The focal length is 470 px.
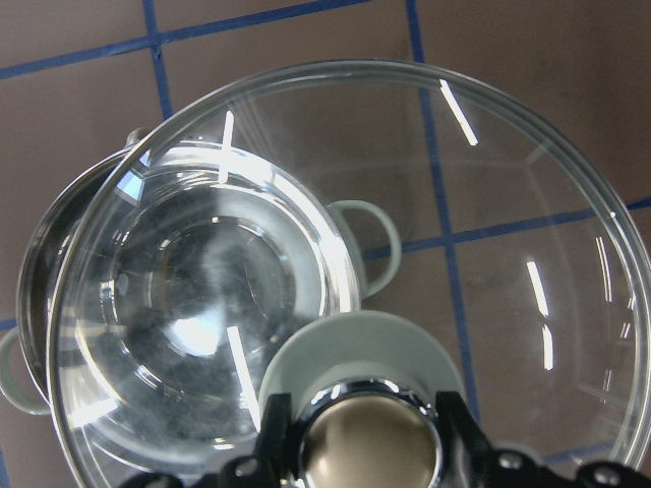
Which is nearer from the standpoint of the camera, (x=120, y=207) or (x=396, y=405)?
(x=396, y=405)

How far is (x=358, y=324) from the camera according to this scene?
17.0 centimetres

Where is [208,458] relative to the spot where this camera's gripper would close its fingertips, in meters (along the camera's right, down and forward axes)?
(-0.075, 0.053, 0.085)

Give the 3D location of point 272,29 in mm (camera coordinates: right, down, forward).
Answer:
(-55, -193, 430)

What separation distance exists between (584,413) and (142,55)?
537 mm

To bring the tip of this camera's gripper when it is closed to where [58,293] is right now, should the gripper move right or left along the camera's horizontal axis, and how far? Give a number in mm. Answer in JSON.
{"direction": "left", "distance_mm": 126}

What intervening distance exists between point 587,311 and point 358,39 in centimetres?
33.0

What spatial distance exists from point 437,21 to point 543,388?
0.358 metres

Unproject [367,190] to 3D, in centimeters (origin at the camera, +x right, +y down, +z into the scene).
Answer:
(3.3, -4.7, 43.8)

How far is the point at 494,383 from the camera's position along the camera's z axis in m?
0.449

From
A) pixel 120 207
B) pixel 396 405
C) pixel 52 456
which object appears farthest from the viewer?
pixel 52 456

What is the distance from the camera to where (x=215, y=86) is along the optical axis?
43.6 cm

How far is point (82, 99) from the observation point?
1.433 feet

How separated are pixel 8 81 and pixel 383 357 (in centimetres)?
46.2

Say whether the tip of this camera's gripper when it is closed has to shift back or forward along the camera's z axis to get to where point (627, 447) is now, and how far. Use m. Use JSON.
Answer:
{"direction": "forward", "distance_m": 0.047}

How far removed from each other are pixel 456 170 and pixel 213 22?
0.856ft

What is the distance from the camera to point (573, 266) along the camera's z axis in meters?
0.430

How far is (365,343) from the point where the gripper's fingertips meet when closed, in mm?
25

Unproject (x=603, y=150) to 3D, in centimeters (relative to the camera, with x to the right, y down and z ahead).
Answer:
(25.1, -8.3, 43.3)

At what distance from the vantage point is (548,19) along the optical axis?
1.395 ft

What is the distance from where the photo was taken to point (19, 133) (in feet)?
1.443

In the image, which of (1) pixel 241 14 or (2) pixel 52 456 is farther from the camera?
(2) pixel 52 456

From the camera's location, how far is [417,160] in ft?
1.425

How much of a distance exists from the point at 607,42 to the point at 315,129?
0.278 meters

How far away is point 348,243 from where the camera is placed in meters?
0.290

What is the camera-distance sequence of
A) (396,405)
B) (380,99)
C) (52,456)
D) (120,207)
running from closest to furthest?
(396,405) → (120,207) → (380,99) → (52,456)

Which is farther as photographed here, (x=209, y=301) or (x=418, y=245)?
(x=418, y=245)
